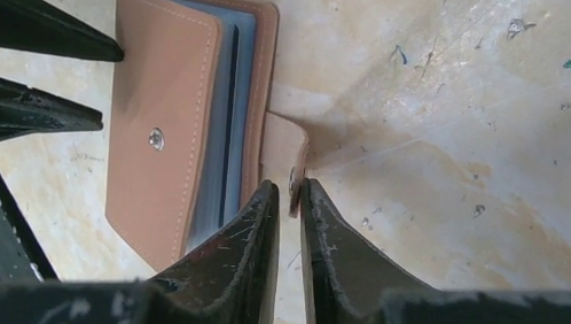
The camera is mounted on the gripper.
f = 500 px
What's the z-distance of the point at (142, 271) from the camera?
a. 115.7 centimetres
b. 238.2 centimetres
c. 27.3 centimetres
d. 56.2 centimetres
c
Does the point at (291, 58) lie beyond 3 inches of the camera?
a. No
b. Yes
b
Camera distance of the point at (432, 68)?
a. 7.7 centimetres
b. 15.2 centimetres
b
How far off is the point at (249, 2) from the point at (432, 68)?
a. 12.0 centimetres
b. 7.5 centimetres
b
